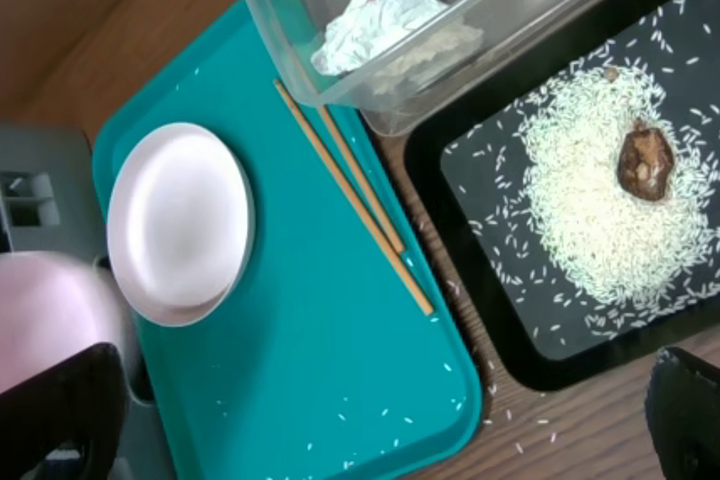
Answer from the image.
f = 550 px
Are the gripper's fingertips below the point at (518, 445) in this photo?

No

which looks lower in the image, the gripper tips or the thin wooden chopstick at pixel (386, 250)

The gripper tips

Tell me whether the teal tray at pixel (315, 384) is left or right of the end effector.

Left

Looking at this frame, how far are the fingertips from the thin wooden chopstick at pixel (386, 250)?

About 316 mm

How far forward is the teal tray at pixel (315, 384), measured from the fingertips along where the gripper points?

About 254 mm

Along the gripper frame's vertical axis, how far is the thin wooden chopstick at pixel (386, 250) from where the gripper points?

150 mm down

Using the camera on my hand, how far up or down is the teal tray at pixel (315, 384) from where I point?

261 mm down

